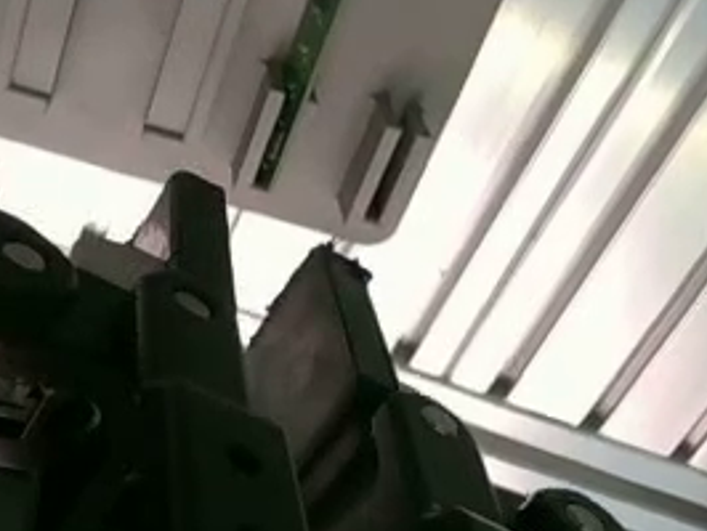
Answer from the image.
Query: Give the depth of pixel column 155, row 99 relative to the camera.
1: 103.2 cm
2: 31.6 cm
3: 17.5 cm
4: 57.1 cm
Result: 2
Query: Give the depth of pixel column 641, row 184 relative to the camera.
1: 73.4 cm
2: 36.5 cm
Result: 2
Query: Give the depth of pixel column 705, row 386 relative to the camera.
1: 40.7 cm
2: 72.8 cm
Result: 1
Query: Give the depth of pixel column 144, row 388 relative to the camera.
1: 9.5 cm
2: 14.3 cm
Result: 1
